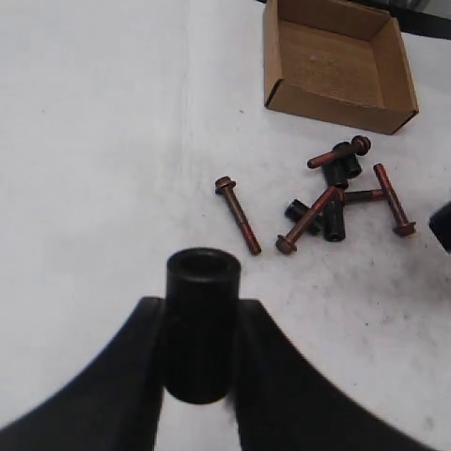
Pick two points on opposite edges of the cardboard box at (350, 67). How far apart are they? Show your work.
True size ≈ 15.8 cm
Edge pixels: (264, 67), (409, 67)
Size in the image = 409 - 264 = 145 px
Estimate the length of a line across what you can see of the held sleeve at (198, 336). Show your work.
True size ≈ 3.7 cm
Edge pixels: (195, 403), (204, 248)
Size in the image = √((204 - 195)² + (403 - 248)²) = 155 px
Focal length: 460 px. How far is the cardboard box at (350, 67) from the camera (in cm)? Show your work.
Depth = focal length × true size / size in the image = 460 × 15.8 / 145 = 50.1 cm
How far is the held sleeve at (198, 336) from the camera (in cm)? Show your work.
Depth = focal length × true size / size in the image = 460 × 3.7 / 155 = 11.0 cm
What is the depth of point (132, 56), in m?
0.472
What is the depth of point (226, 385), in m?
0.113
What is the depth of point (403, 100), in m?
0.489
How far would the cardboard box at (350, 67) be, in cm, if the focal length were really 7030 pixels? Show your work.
Depth = focal length × true size / size in the image = 7030 × 15.8 / 145 = 766.0 cm
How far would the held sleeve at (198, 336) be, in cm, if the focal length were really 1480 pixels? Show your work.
Depth = focal length × true size / size in the image = 1480 × 3.7 / 155 = 35.3 cm
